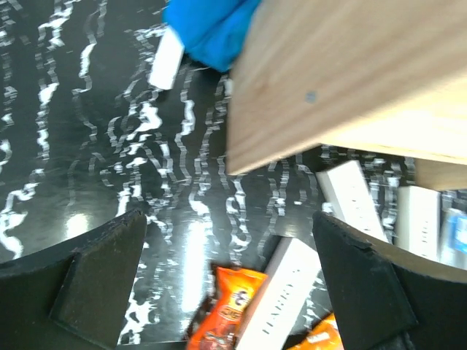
How far and in which direction is the orange packet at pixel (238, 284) from the gripper's fingertips? Give it as x, y, z in centimeters using camera axes x right, y forward, z up.
0.8, 21.7, -11.9

